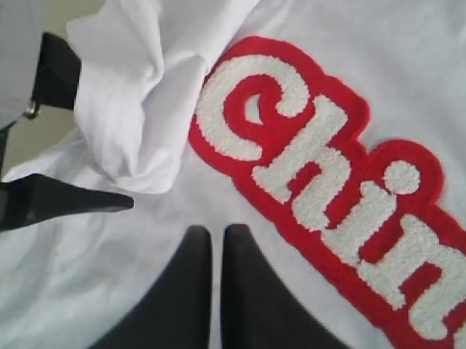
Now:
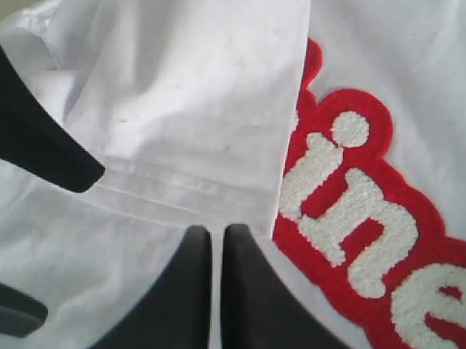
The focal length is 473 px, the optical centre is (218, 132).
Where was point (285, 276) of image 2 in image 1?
[347, 320]
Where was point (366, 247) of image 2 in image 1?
[425, 290]
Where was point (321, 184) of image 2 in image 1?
[377, 230]
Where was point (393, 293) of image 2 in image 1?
[455, 335]
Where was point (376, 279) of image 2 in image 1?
[438, 321]
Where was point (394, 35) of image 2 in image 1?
[437, 89]
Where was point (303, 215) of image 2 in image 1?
[362, 260]
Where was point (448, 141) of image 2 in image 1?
out of view
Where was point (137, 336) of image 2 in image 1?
on the gripper
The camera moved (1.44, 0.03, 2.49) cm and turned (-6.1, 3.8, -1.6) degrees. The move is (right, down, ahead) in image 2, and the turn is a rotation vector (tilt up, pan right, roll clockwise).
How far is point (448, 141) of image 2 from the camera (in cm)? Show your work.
Same point in image 1: out of view, so can't triangulate
Depth by eye ≈ 22.6 cm
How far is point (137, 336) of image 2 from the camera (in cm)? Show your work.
Same point in image 1: it moves with the camera, so can't triangulate
Depth by eye ≈ 7.0 cm
